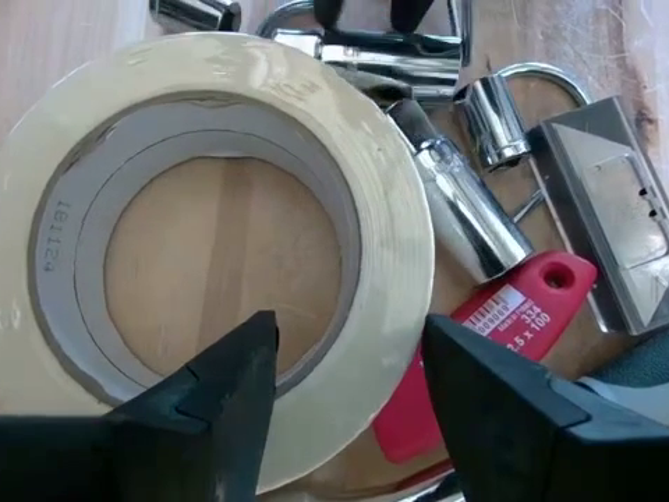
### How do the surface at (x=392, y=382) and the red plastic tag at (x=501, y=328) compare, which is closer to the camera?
The surface at (x=392, y=382).

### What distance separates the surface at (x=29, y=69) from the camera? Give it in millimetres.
151 millimetres.

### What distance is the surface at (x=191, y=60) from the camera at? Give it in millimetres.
114 millimetres.

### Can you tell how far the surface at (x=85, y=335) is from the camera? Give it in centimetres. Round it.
11 centimetres.

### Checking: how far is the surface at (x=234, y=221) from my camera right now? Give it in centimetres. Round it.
14 centimetres.

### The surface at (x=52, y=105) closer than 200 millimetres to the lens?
Yes.

